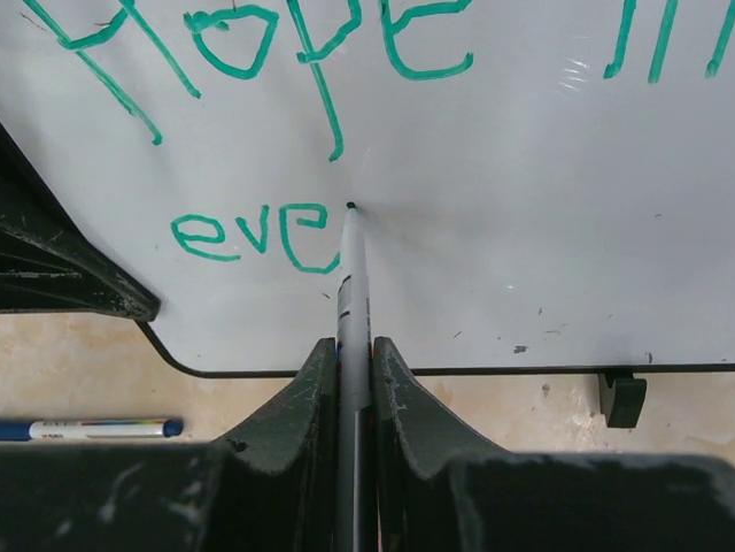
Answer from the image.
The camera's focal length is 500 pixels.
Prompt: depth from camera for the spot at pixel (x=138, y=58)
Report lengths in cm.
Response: 15.1

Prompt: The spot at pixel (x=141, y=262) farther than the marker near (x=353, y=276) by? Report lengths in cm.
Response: 6.0

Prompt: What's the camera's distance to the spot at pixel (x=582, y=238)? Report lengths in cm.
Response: 18.3

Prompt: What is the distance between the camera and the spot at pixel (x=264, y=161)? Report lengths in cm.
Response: 17.3

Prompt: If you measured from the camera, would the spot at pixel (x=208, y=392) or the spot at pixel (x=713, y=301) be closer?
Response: spot at pixel (x=713, y=301)

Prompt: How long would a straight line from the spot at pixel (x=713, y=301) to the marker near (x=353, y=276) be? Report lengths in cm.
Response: 15.2

